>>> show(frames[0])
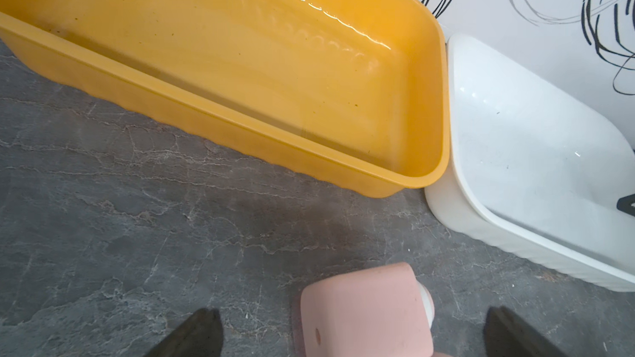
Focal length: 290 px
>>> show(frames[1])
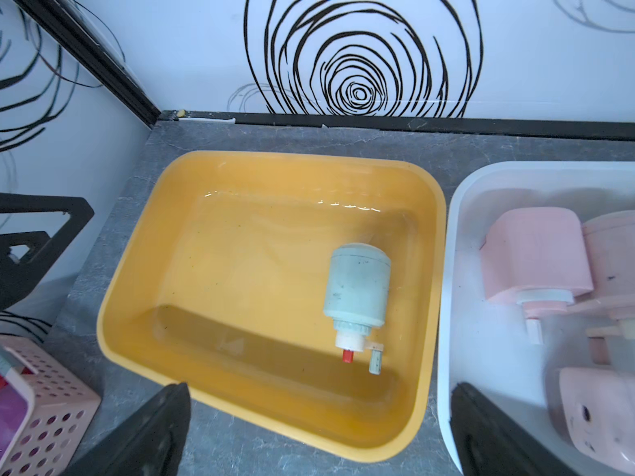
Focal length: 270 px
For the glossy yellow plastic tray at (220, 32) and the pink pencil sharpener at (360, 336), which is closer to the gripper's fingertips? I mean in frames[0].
pink pencil sharpener
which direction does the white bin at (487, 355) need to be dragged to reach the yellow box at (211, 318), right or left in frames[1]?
left
